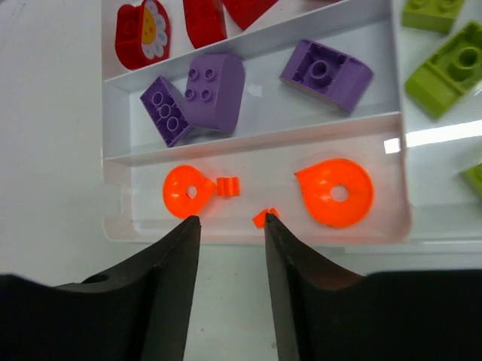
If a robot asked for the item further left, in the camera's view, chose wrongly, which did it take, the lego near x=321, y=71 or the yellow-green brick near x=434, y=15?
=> The yellow-green brick
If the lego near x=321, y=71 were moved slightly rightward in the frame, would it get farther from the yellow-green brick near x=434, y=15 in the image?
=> No
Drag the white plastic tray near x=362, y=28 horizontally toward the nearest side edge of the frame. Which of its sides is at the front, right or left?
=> Right
